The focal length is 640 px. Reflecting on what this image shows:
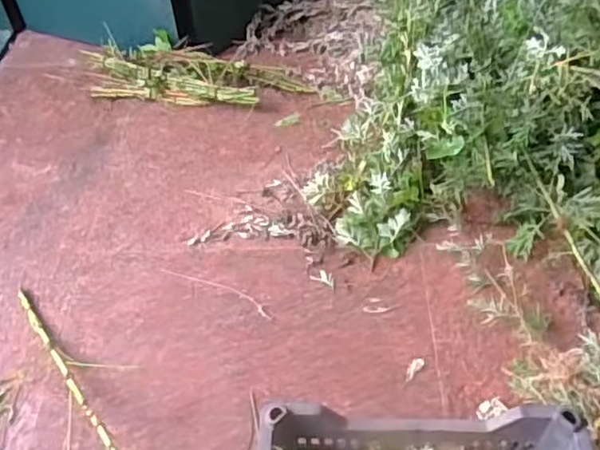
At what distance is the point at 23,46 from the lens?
1489 mm

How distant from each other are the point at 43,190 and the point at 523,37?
2.908 feet

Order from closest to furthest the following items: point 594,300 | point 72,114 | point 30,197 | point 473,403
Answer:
1. point 473,403
2. point 594,300
3. point 30,197
4. point 72,114

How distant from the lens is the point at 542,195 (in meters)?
1.00

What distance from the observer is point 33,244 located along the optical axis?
110.3 centimetres

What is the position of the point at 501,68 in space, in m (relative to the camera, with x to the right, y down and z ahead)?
(0.331, -0.258, 1.053)

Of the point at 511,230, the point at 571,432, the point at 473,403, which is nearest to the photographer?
the point at 571,432

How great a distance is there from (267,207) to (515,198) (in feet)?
1.38

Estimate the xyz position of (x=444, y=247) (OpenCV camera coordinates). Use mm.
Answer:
(236, 37, 1043)

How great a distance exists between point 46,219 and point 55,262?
0.363ft

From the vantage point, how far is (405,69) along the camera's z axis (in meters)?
1.13

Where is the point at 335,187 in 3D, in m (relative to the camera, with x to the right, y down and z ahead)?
(0.063, -0.065, 1.128)

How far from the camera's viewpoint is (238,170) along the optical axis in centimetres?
120.3

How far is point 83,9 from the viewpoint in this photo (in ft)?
4.69

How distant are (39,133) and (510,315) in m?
0.97

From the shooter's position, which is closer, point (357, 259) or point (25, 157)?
point (357, 259)

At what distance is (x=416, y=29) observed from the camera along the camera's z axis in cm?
113.7

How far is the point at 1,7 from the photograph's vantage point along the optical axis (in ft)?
4.87

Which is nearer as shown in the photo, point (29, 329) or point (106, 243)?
point (29, 329)

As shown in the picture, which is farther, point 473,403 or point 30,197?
point 30,197

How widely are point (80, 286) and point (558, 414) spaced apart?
28.77 inches

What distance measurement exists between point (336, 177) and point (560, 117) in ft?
1.25

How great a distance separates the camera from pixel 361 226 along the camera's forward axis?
1057 millimetres
